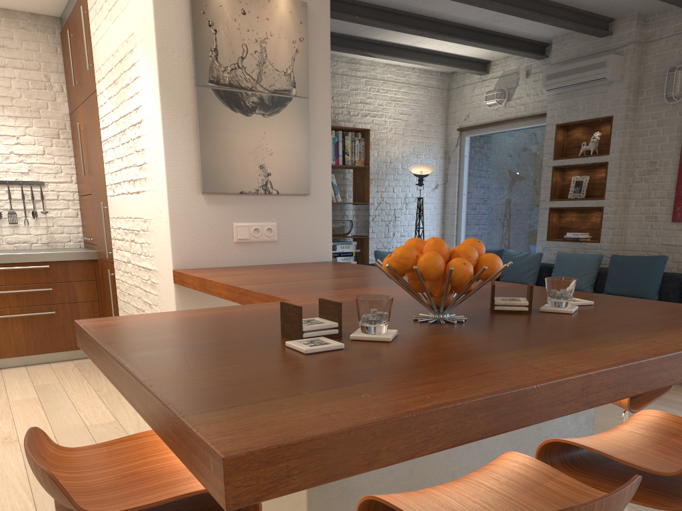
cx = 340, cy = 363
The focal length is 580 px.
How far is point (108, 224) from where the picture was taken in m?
4.29

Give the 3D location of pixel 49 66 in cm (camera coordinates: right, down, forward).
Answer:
(-246, -251, 490)

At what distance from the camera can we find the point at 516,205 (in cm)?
731

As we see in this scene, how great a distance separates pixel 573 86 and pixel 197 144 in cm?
463

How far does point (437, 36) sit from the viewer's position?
5.75m

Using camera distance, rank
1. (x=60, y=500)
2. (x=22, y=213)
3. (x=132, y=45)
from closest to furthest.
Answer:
(x=60, y=500)
(x=132, y=45)
(x=22, y=213)

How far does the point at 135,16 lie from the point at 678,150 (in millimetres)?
4934

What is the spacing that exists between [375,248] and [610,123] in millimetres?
3075

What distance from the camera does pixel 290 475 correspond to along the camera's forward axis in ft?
2.47

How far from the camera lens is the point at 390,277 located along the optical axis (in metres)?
1.55

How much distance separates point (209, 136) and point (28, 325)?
2.63 metres

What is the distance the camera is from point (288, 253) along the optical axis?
11.3 ft

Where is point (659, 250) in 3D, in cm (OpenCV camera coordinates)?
(317, -113, 578)

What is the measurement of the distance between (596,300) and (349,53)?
18.0ft

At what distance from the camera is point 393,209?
7.81 metres

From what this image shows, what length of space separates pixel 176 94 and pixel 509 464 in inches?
102

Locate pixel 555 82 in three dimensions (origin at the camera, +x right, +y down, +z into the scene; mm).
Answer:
(2245, -2946, 6087)

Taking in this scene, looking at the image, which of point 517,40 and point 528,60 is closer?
point 517,40

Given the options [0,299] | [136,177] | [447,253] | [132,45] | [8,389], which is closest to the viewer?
[447,253]

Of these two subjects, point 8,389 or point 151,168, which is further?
point 8,389

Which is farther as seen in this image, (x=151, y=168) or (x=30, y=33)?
(x=30, y=33)

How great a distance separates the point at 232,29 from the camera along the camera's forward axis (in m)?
2.98

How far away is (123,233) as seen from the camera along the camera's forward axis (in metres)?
3.93
